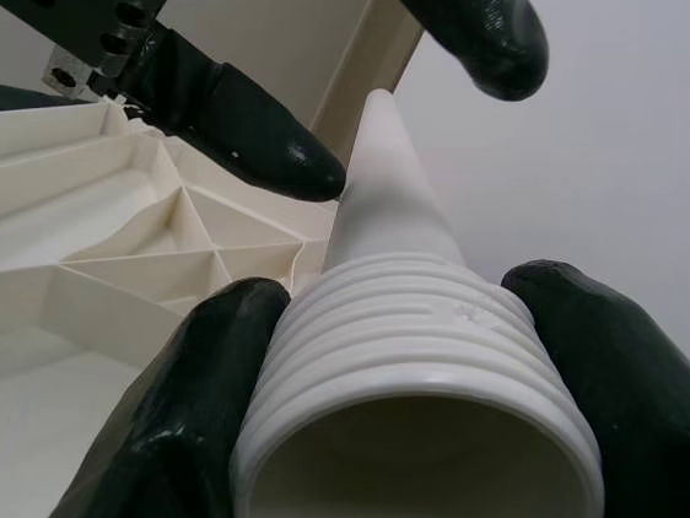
Looking at this photo, is the point at <25, 373> or the point at <446, 377> farther from where the picture was taken? Tell me briefly. The point at <25, 373> is further.
Is the point at <57, 5> or is the point at <55, 149> the farther one from the camera? Tell me briefly. Looks like the point at <55, 149>.
Kindly provide the distance between the point at <373, 185> and the point at <25, 373>. (in inches) Tell me briefly. Approximately 6.3 in.
Based on this photo, what's the distance between the point at <440, 302> and the point at <57, 5> in inches? Tell me briefly. Estimated: 3.7 in.
